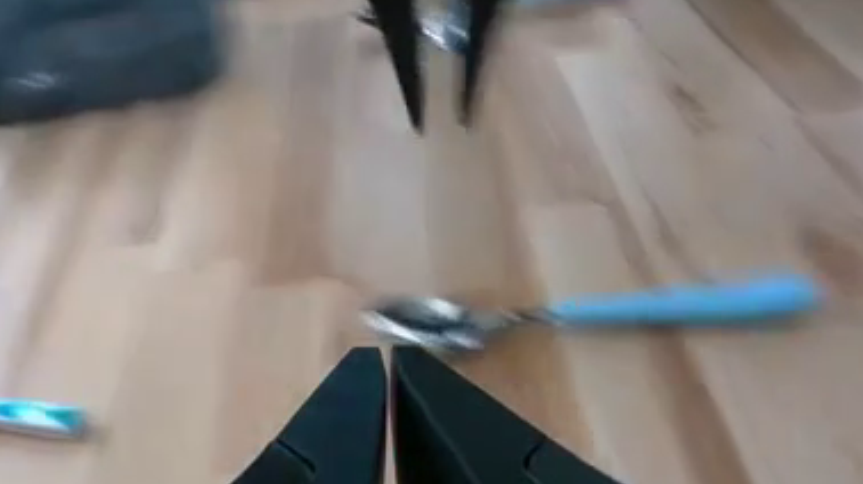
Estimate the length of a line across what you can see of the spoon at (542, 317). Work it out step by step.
Actual size: about 16.2 cm
Opposite edges: (371, 328), (818, 300)
Size in pixels = sqrt((818 - 371)^2 + (328 - 300)^2) = 448 px
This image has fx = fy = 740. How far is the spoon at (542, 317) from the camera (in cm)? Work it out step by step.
Depth = focal length * actual size / size in pixels = 740 * 16.2 / 448 = 26.8 cm
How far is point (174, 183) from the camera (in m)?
0.417
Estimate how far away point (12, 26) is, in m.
0.586
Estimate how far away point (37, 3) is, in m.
0.612
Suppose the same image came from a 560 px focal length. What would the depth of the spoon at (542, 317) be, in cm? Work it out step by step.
Depth = focal length * actual size / size in pixels = 560 * 16.2 / 448 = 20.2 cm
